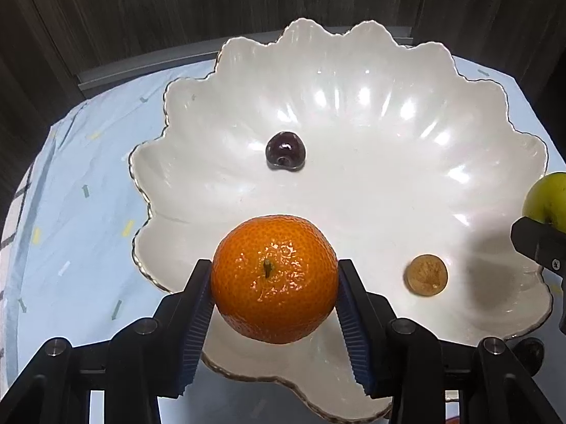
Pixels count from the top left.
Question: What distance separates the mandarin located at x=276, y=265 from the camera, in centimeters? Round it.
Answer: roughly 10 centimeters

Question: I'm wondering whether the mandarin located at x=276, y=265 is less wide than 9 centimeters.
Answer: yep

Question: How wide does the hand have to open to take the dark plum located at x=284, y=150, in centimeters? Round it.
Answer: roughly 3 centimeters

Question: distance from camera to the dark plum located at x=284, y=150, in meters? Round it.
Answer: roughly 0.23 meters

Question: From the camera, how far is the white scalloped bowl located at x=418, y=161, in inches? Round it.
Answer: roughly 10 inches

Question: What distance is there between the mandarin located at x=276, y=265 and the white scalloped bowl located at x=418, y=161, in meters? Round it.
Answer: roughly 0.20 meters

